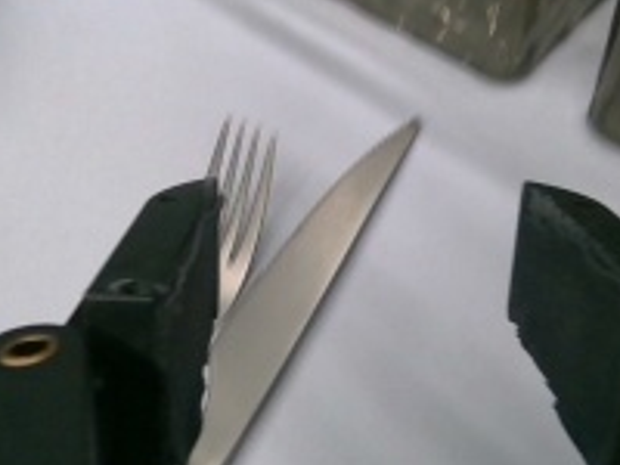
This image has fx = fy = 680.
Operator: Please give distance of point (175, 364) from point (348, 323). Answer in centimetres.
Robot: Roughly 11.4 centimetres in a straight line.
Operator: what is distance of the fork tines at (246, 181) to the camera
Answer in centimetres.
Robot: Close to 21.2 centimetres.
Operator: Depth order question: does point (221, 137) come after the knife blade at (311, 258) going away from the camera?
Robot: Yep
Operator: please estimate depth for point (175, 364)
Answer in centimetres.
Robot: 7.4 centimetres, roughly.
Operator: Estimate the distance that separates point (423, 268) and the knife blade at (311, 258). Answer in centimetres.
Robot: I'd say 3.2 centimetres.
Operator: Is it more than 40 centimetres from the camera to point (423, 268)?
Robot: Nope
